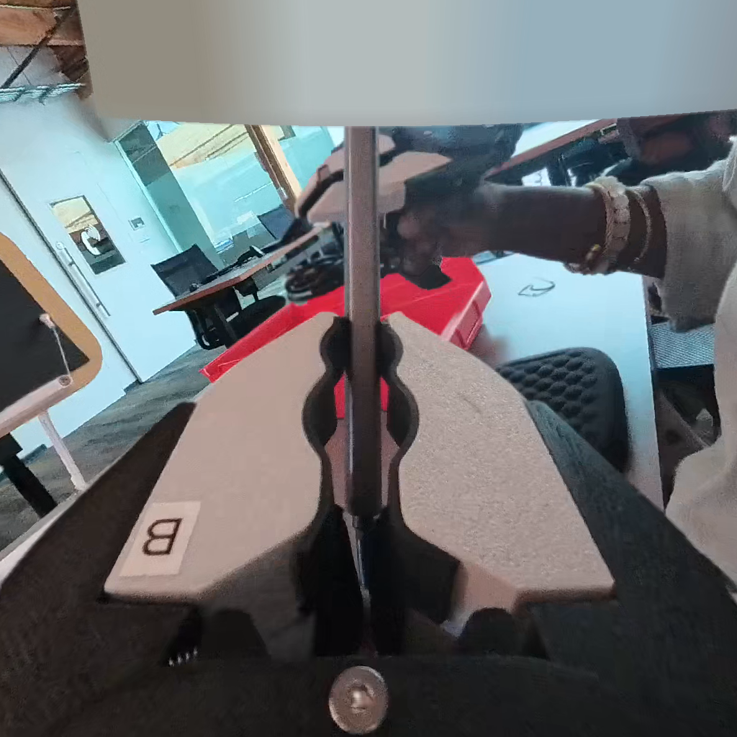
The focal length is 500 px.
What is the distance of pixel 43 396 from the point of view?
0.555 metres

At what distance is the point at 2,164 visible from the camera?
179.46 inches

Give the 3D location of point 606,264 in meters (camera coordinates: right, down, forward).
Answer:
(0.179, -0.079, 0.376)

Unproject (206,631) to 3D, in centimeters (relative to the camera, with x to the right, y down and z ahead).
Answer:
(-2.0, 3.1, 6.1)

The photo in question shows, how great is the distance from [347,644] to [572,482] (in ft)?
0.234

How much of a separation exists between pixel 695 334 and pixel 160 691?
56.9cm

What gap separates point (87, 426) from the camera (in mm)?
4599

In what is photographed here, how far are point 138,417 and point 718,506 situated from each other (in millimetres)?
4343

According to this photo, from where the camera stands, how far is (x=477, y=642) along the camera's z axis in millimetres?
58

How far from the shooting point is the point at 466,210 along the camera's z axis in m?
0.329

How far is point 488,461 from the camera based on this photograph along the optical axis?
0.082 metres

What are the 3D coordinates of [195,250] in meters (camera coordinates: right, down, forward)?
(-1.216, -0.834, 3.480)

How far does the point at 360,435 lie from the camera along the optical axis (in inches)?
5.14

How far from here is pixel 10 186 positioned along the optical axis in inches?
180.73

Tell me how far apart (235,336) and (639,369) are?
2.714 metres

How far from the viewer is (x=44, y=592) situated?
64 millimetres
